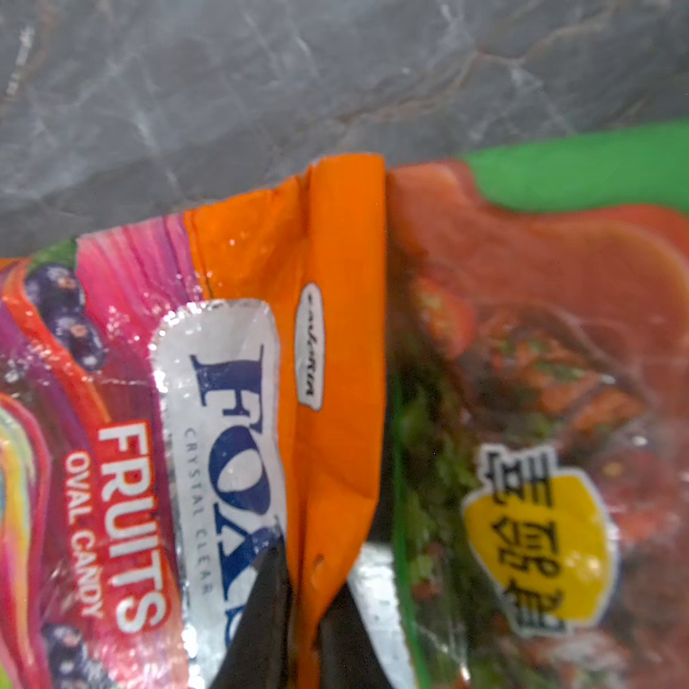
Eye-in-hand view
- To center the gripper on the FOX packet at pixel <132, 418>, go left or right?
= left
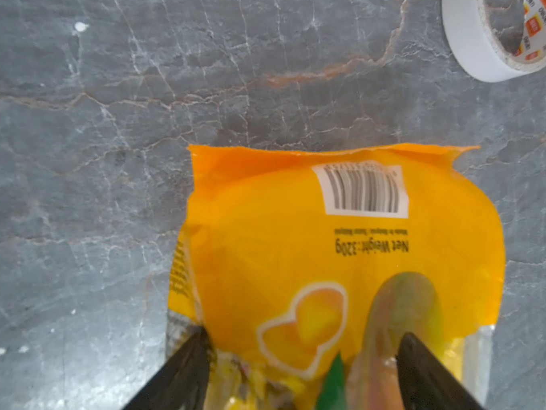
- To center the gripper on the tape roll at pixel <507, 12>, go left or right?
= right
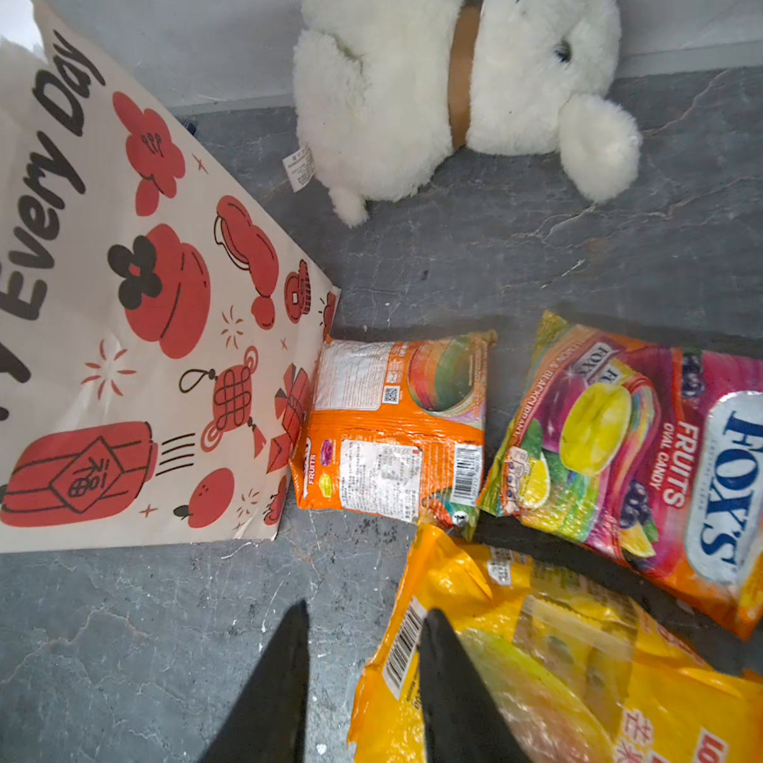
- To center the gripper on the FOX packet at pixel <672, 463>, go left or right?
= right
